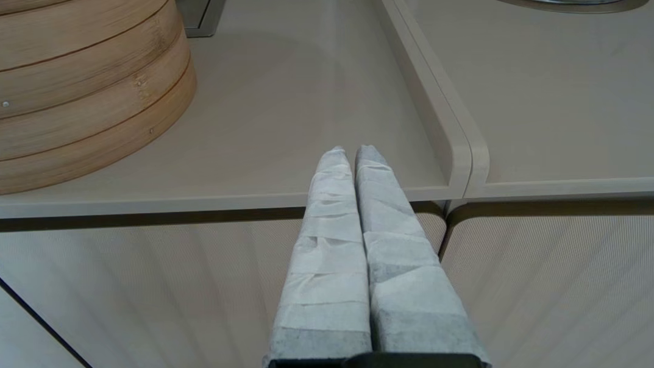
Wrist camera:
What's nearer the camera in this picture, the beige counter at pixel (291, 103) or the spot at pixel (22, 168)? The spot at pixel (22, 168)
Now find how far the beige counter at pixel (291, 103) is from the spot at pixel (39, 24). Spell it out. Twenty centimetres
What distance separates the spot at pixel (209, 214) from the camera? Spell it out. Thirty-one centimetres
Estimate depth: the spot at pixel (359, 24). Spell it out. Forty-nine centimetres
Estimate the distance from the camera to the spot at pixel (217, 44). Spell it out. Forty-five centimetres
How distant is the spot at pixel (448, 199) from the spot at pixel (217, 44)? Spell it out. Thirty-two centimetres
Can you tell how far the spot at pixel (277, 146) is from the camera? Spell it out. Thirty-three centimetres
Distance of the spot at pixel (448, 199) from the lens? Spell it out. Thirty-two centimetres
